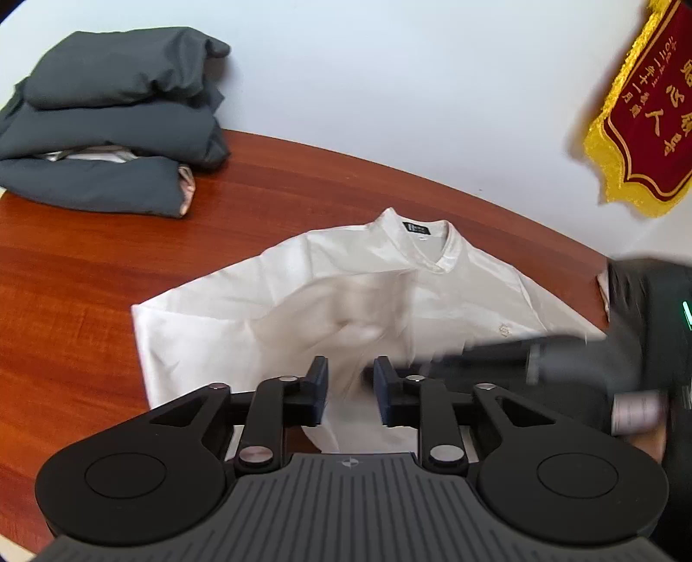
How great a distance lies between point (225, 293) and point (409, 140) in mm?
487

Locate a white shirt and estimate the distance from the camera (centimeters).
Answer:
(453, 294), 48.8 centimeters

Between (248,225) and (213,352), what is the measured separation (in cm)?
19.7

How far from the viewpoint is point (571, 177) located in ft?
2.304

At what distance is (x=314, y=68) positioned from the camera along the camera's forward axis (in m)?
0.480

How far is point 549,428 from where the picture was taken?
0.210 ft

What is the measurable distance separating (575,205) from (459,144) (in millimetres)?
463

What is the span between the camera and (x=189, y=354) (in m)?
0.297

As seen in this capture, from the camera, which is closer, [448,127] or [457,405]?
[457,405]

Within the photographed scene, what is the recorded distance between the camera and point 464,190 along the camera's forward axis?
743 millimetres

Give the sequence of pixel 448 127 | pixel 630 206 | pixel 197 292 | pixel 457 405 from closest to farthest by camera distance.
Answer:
1. pixel 457 405
2. pixel 197 292
3. pixel 448 127
4. pixel 630 206

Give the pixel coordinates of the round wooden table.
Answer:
(65, 303)

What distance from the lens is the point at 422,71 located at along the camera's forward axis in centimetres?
49.6

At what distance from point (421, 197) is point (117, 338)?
583mm

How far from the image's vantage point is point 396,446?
0.318 m

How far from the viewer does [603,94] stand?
484 millimetres

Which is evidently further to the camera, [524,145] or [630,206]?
[630,206]

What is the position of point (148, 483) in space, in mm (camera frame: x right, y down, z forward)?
(-40, 38, 44)

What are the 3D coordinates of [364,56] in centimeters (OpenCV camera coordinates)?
(1.6, -39.8, 46.7)
